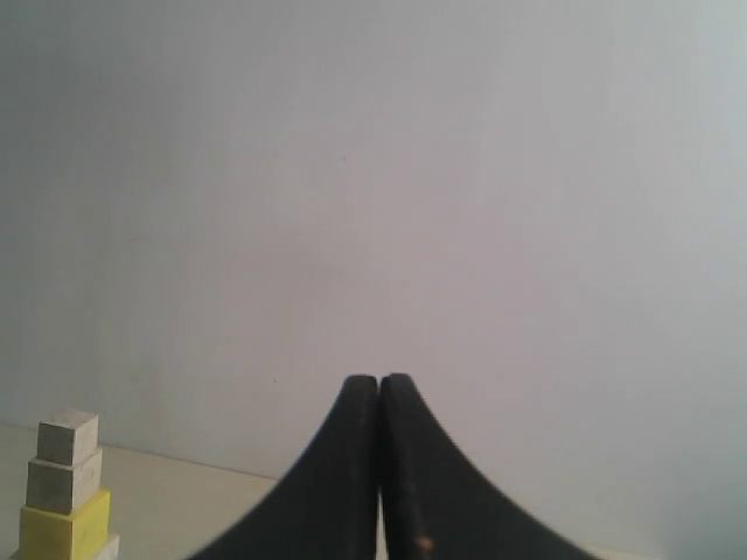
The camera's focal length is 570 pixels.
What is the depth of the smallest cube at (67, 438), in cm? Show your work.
True span ≈ 5.8 cm
Opposite edges: (67, 410), (67, 464)
Apparent span = 464 − 410 = 54 px
Depth = focal length × true span ÷ apparent span = 570 × 5.8 ÷ 54 = 61.2 cm
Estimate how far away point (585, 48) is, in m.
0.811
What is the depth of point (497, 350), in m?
0.880
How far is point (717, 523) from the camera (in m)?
0.868
